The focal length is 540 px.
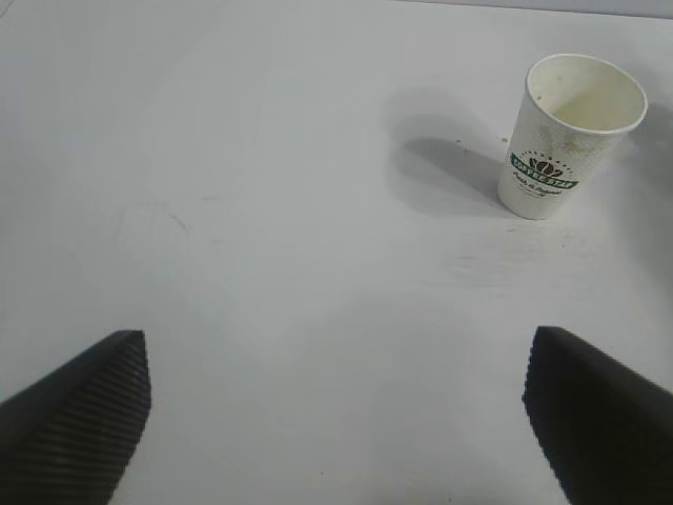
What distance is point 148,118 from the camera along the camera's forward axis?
0.516 m

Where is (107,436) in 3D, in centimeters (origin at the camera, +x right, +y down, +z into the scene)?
(-4.4, 3.7, 10.3)

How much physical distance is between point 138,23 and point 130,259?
317mm

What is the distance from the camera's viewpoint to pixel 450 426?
0.361m

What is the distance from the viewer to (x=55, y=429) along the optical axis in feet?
0.280

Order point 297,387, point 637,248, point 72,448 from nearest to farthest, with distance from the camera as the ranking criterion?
point 72,448
point 297,387
point 637,248

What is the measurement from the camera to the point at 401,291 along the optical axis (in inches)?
16.51

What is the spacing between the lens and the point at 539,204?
17.85 inches

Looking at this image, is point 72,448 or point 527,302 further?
point 527,302

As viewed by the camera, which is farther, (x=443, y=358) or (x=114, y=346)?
(x=443, y=358)

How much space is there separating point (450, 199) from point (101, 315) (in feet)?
0.971

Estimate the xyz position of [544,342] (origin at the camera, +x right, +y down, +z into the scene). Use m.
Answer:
(0.043, 0.022, 0.117)

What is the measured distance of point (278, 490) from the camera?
33.3cm

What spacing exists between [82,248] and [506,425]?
339 millimetres

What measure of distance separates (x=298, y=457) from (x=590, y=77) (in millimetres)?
356

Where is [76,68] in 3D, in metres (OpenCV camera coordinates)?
(-0.269, -0.171, 0.552)

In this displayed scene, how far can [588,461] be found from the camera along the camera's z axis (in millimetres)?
100

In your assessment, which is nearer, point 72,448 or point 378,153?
point 72,448

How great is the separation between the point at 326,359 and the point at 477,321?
0.386 ft

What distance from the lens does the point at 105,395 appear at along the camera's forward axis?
4.01 inches

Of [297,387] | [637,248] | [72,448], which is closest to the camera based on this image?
[72,448]

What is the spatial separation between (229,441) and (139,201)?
0.218 meters

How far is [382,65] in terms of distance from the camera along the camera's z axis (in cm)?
58.7
